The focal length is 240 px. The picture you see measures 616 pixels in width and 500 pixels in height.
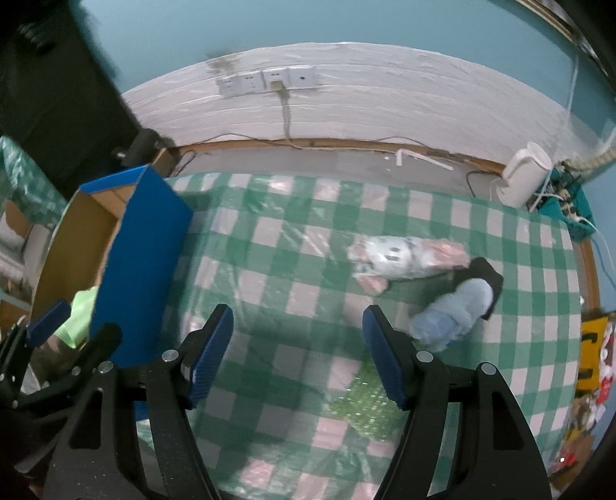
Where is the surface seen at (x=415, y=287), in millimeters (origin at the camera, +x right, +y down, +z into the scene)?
(131, 43, 240)

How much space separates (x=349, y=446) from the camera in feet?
0.569

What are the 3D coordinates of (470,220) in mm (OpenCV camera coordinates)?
(221, -37, 244)

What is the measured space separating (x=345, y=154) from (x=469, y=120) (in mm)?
479

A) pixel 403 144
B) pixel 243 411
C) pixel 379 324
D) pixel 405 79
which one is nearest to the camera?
pixel 379 324

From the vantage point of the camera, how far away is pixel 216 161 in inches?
35.60

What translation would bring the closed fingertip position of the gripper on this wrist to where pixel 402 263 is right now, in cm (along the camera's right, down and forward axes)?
(9.4, -2.3, 7.4)

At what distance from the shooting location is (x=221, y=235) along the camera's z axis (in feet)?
0.906

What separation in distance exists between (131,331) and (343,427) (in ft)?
0.805

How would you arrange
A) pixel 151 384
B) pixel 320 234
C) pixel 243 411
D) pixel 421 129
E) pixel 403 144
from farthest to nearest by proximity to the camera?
pixel 403 144, pixel 421 129, pixel 320 234, pixel 243 411, pixel 151 384

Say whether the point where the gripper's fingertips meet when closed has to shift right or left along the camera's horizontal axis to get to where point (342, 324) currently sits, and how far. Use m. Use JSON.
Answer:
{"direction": "right", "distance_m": 0.045}

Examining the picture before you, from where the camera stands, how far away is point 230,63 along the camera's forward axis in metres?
0.559

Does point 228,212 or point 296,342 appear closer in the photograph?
point 296,342

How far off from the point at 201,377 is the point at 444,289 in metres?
0.259

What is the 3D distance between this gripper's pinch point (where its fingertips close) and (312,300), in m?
0.122

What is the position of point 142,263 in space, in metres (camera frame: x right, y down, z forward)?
(-0.173, 0.016, 0.225)

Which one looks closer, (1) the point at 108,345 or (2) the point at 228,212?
(1) the point at 108,345

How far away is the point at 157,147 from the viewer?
83.8 centimetres

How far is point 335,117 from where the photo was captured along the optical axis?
28.13 inches

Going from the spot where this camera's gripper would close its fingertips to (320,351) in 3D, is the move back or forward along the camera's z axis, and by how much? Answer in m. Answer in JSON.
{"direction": "forward", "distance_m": 0.098}

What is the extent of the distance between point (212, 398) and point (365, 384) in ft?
0.528

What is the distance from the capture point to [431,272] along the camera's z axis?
0.209 metres

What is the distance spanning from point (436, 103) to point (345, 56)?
315mm

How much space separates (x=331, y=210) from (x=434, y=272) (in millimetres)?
138

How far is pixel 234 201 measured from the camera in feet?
0.962

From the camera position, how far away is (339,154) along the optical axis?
80.6 cm

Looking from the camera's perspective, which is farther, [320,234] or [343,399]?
[320,234]
